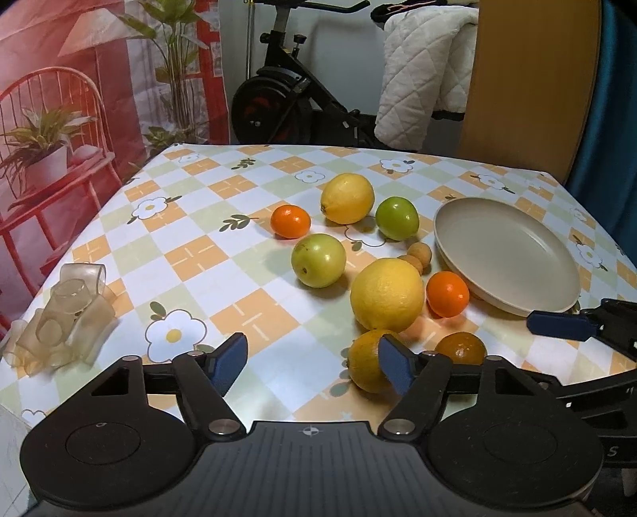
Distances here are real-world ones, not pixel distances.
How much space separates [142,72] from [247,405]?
963 millimetres

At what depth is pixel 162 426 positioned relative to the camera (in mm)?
55

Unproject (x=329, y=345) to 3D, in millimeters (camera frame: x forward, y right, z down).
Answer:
(226, 14, 59)

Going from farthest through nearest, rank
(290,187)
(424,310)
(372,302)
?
1. (290,187)
2. (424,310)
3. (372,302)

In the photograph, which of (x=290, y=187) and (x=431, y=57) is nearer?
(x=290, y=187)

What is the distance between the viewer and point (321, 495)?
0.132ft

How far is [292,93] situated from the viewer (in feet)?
3.515

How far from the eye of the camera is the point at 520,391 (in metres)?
0.065

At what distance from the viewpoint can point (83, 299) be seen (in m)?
0.207

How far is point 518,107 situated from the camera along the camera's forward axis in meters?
0.497

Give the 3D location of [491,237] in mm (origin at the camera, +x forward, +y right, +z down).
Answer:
(318, 220, -39)

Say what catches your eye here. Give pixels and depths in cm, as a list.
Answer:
- empty beige plate (514, 263): 28.7 cm

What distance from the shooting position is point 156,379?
0.089 metres

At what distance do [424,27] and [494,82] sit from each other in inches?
11.30

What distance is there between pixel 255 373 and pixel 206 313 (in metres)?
0.073

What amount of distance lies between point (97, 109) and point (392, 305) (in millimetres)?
910

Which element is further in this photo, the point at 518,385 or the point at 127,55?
the point at 127,55

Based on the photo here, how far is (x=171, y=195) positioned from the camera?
39.1cm
